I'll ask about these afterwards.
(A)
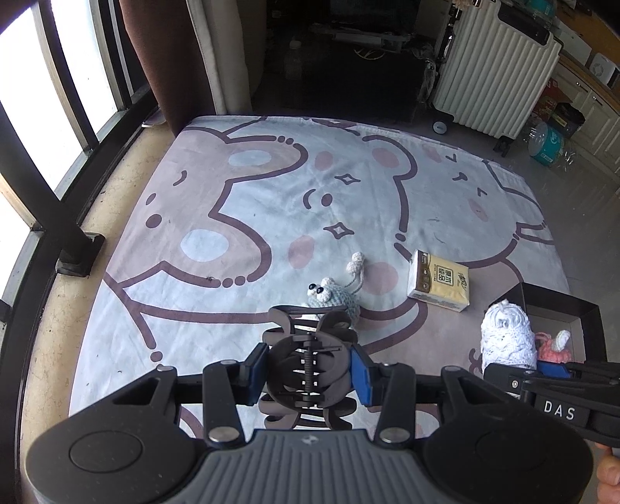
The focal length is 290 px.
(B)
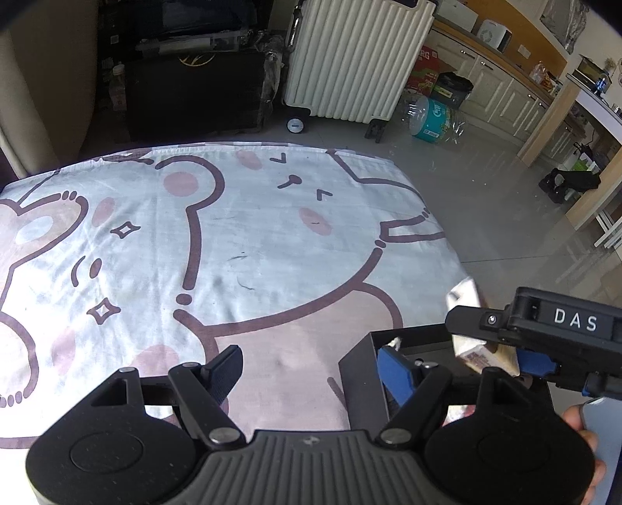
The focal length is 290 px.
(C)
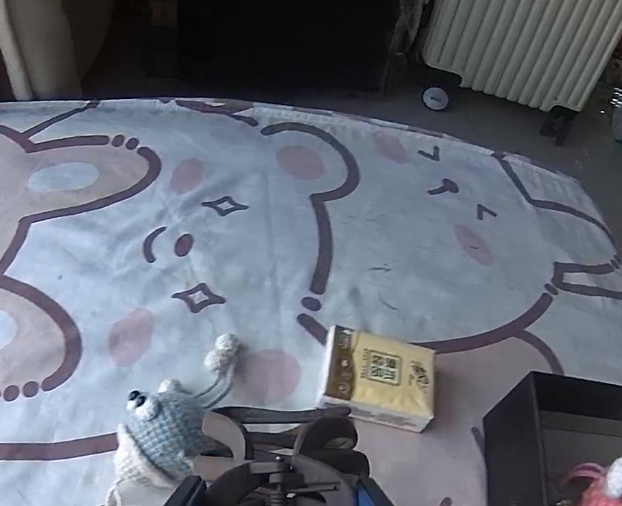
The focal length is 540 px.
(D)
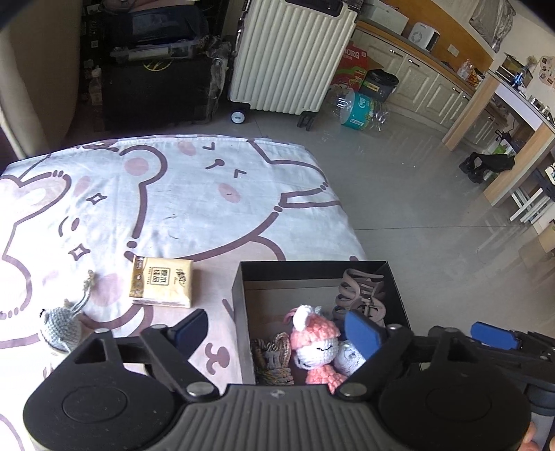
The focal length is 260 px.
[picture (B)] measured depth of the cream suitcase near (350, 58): 60.2 cm
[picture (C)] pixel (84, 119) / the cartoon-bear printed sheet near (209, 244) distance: 21.6 cm
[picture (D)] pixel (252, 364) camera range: 21.1 cm
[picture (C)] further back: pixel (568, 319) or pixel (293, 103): pixel (293, 103)
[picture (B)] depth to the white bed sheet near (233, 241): 29.5 cm
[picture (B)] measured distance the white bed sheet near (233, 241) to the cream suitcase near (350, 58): 66.4 cm
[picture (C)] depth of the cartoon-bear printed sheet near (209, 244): 41.3 cm
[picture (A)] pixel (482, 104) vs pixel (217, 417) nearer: pixel (217, 417)
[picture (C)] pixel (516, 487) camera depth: 28.4 cm
